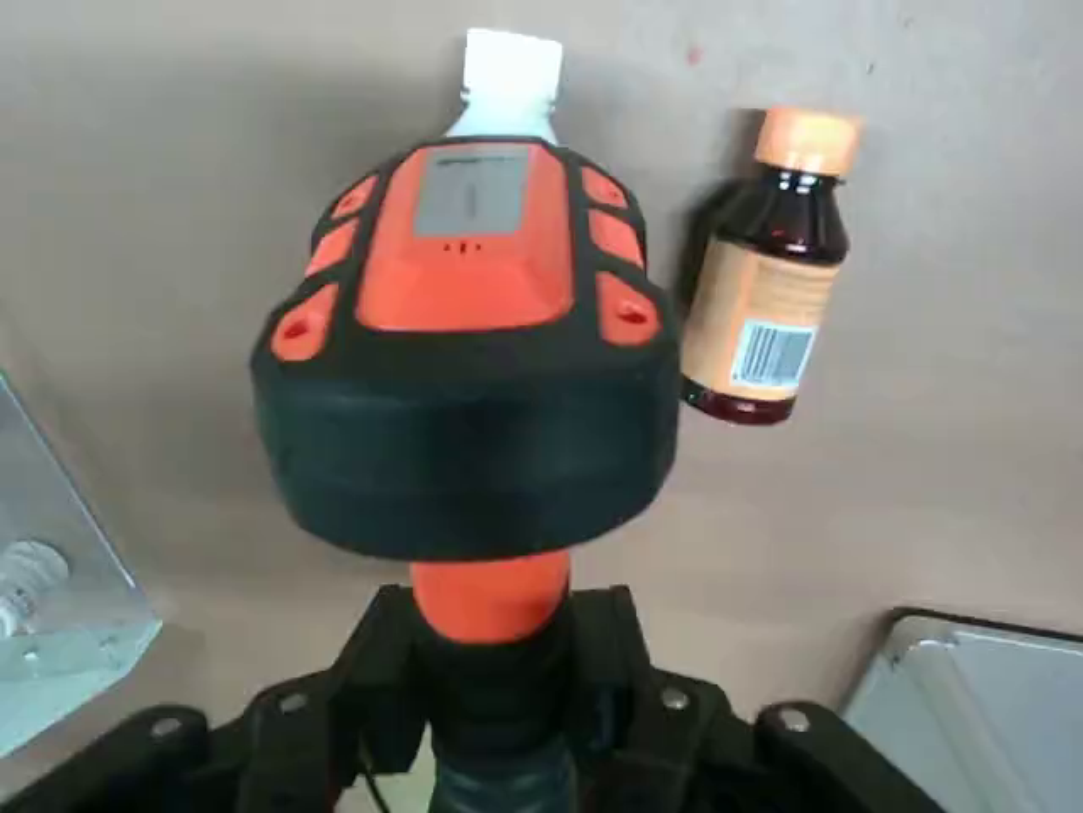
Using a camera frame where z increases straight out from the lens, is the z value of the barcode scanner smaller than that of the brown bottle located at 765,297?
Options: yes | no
yes
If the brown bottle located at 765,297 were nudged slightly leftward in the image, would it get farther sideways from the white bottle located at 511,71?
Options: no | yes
no
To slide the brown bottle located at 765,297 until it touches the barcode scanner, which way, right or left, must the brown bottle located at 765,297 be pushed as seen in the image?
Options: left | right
left
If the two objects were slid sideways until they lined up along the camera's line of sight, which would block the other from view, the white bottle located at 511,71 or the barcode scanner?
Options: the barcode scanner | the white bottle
the barcode scanner
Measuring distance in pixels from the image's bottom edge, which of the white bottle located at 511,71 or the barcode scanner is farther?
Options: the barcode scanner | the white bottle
the white bottle
